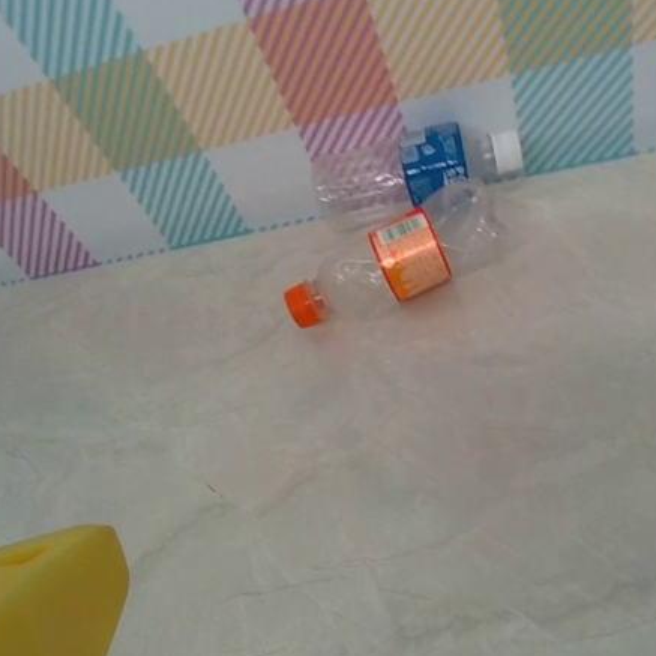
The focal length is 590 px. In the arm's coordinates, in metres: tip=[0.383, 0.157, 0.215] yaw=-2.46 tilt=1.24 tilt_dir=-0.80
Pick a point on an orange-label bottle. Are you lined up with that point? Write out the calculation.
Orange-label bottle: at (403, 266)
Spot straight below the gripper: below the image
Error right in the image ≈ -0.045 m
Error up in the image ≈ 0.256 m
Image right, in the arm's axes = (cos(yaw), sin(yaw)) = (cos(-2.46), sin(-2.46)) = (-0.777, -0.630)
Image up, in the arm's axes = (-sin(yaw), cos(yaw)) = (0.630, -0.777)
Move = error right × image right + error up × image up = -0.045 × (-0.777, -0.630) + 0.256 × (0.630, -0.777) = (0.196, -0.171) m
New position = tip + move = (0.383, 0.157) + (0.196, -0.171) = (0.579, -0.014) m
Length of the move = √(0.196² + (-0.171)²) = 0.260 m
Lined up (within 0.02 m)? 0.260 ≥ 0.02, so no
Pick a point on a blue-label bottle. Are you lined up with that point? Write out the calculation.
Blue-label bottle: at (422, 167)
Spot straight below the gripper: below the image
Error right in the image ≈ -0.027 m
Error up in the image ≈ 0.350 m
Image right, in the arm's axes = (cos(yaw), sin(yaw)) = (cos(-2.46), sin(-2.46)) = (-0.777, -0.630)
Image up, in the arm's axes = (-sin(yaw), cos(yaw)) = (0.630, -0.777)
Move = error right × image right + error up × image up = -0.027 × (-0.777, -0.630) + 0.350 × (0.630, -0.777) = (0.241, -0.255) m
New position = tip + move = (0.383, 0.157) + (0.241, -0.255) = (0.624, -0.098) m
Length of the move = √(0.241² + (-0.255)²) = 0.351 m
Lined up (within 0.02 m)? 0.351 ≥ 0.02, so no
